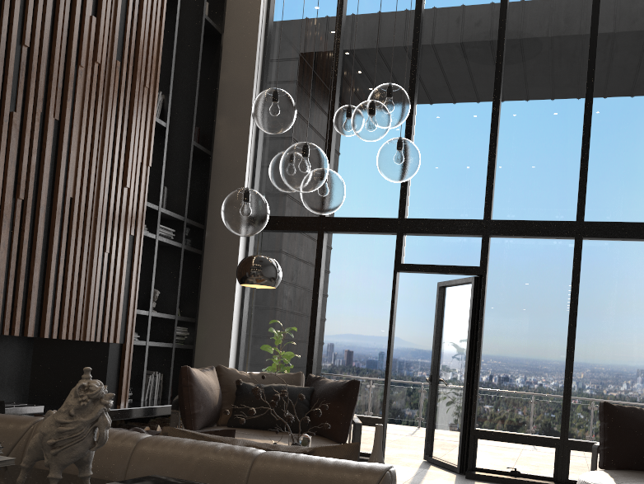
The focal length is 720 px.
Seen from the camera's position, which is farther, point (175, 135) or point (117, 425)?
point (175, 135)

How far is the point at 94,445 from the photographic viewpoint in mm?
1529

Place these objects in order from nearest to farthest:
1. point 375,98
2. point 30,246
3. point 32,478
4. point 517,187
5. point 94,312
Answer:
point 32,478, point 375,98, point 30,246, point 94,312, point 517,187

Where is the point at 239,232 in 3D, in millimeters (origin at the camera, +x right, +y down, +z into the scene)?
(-404, -42, 3541)

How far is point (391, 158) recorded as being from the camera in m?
3.88

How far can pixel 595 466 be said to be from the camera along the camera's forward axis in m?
5.33

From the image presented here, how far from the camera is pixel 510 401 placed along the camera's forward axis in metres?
6.92

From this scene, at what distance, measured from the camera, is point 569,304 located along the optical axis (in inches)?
272

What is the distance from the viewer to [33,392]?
575 cm

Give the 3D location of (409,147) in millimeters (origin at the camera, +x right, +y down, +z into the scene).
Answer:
(459, -490, 3891)

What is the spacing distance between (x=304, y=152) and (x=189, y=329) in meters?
4.77

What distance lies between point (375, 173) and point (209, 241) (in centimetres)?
194

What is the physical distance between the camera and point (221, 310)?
7.76 meters

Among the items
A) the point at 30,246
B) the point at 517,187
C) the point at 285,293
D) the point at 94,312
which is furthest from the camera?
the point at 285,293

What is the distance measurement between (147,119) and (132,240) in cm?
109

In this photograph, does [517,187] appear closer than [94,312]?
No

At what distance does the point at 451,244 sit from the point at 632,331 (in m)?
1.89

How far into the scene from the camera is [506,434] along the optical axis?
22.2ft

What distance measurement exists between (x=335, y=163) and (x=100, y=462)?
20.9ft

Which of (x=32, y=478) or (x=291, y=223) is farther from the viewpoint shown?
(x=291, y=223)

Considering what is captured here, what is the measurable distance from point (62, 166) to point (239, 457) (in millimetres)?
4264

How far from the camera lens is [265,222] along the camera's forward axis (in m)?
3.56

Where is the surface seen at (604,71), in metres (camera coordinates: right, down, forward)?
(2.70, -1.61, 7.22)
